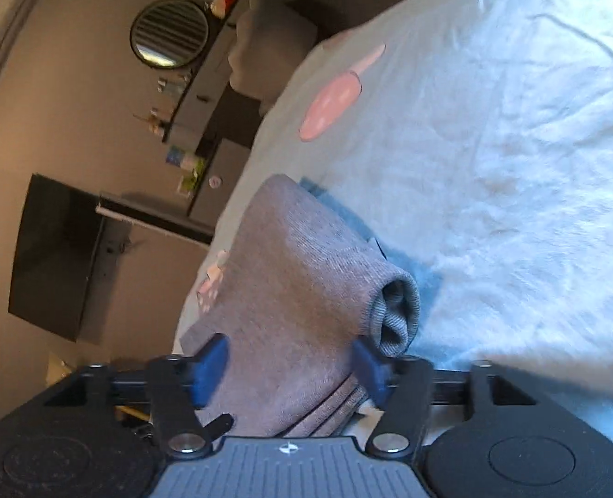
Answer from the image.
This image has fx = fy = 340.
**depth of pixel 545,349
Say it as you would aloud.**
Nine centimetres

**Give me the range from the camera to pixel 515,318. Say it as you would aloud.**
Eleven centimetres

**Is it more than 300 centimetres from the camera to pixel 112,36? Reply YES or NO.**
NO

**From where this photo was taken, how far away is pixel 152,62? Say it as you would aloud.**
One hundred fifty-two centimetres

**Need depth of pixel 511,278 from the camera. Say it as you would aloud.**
Eleven centimetres

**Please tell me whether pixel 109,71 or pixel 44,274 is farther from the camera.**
Pixel 44,274

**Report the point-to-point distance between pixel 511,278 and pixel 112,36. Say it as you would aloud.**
Two hundred eight centimetres

